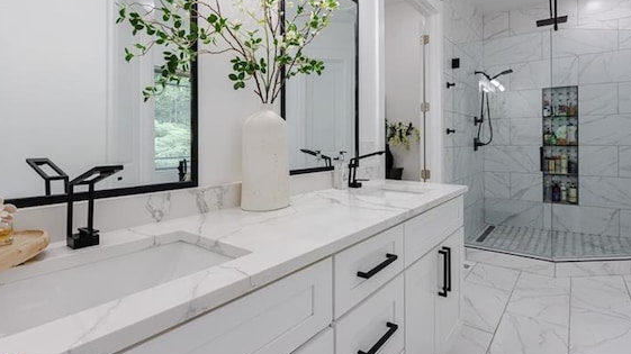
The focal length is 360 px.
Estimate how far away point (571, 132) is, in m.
3.76
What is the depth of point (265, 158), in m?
1.17
